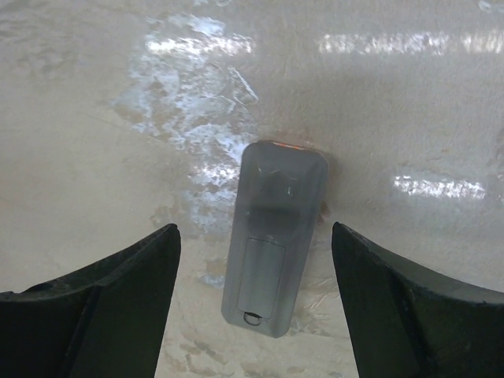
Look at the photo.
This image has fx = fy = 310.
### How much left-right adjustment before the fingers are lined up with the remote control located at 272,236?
That's 0.9 cm right.

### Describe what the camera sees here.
A dark grey, rounded rectangular object lies on a shiny light grey-brown surface with bright reflections. Two black gripper fingers reach in from the bottom corners, one on each side of the object's lower end.

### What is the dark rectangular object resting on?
A shiny, light grey-brown surface.

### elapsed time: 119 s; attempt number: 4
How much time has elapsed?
The elapsed time is 119 s.

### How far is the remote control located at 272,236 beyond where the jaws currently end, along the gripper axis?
Estimated 1.5 cm.

